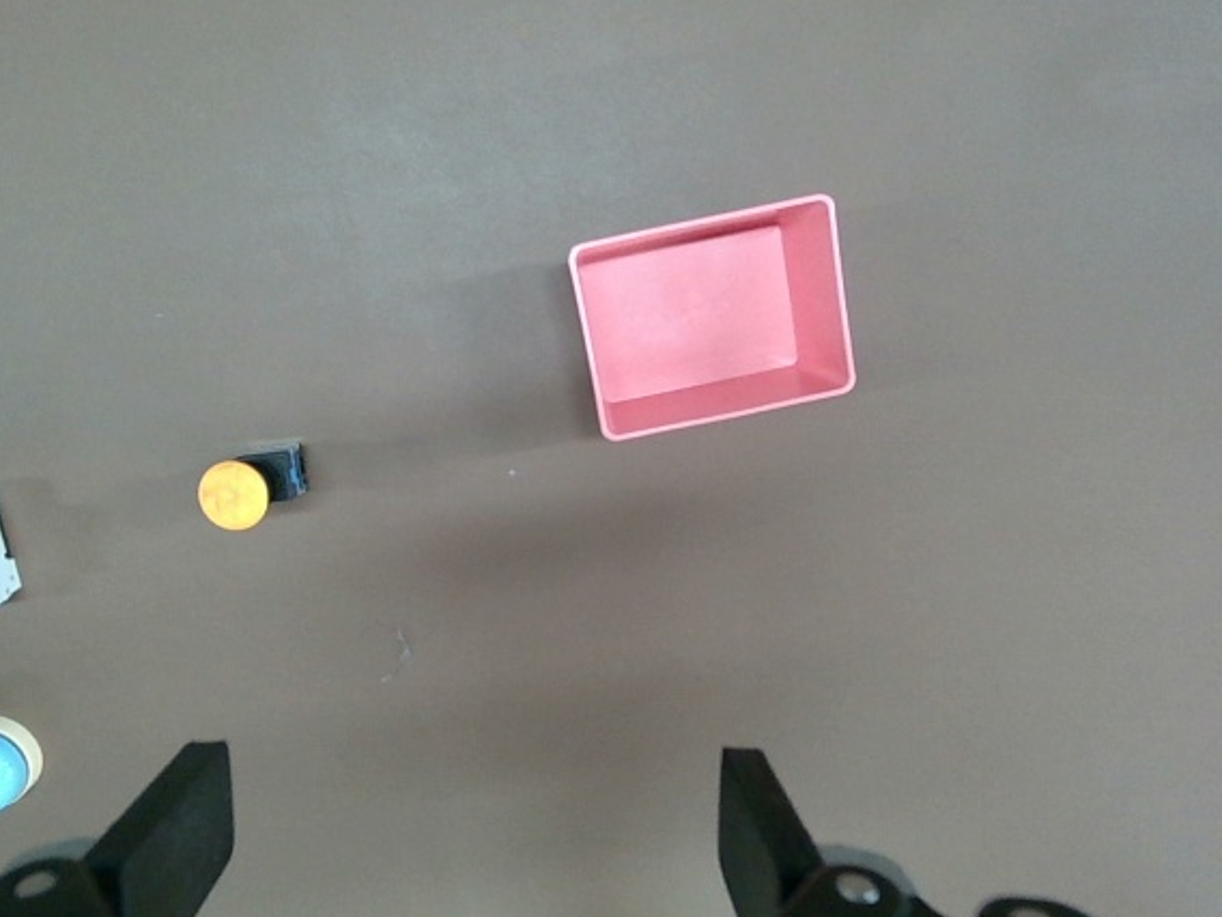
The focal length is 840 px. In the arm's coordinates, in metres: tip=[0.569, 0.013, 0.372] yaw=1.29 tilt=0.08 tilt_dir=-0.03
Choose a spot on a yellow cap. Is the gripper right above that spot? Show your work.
Yellow cap: pixel (235, 496)
Going straight down, the gripper lands at: (504, 446)
Offset right in the picture: about -0.147 m
Offset up in the picture: about -0.011 m
Picture right, in the arm's axes = (cos(yaw), sin(yaw)) = (cos(1.29), sin(1.29)) = (0.277, 0.961)
Picture up, in the arm's axes = (-sin(yaw), cos(yaw)) = (-0.961, 0.277)
Move = offset right * picture right + offset up * picture up = -0.147 * (0.277, 0.961) + (-0.011) * (-0.961, 0.277) = (-0.030, -0.144) m
Target = tip + move = (0.569, 0.013) + (-0.030, -0.144) = (0.539, -0.131) m
Distance to move = sqrt((-0.030)^2 + (-0.144)^2) = 0.147 m
Lined up (within 0.02 m)? 0.147 >= 0.02, so no
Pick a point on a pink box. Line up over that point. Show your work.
Pink box: pixel (713, 317)
Going straight down, the gripper lands at: (504, 446)
Offset right in the picture: about 0.132 m
Offset up in the picture: about 0.081 m
Picture right, in the arm's axes = (cos(yaw), sin(yaw)) = (cos(1.29), sin(1.29)) = (0.277, 0.961)
Picture up, in the arm's axes = (-sin(yaw), cos(yaw)) = (-0.961, 0.277)
Move = offset right * picture right + offset up * picture up = 0.132 * (0.277, 0.961) + 0.081 * (-0.961, 0.277) = (-0.041, 0.149) m
Target = tip + move = (0.569, 0.013) + (-0.041, 0.149) = (0.528, 0.162) m
Distance to move = sqrt((-0.041)^2 + 0.149^2) = 0.155 m
Already lined up (within 0.02 m)? 0.155 >= 0.02, so no
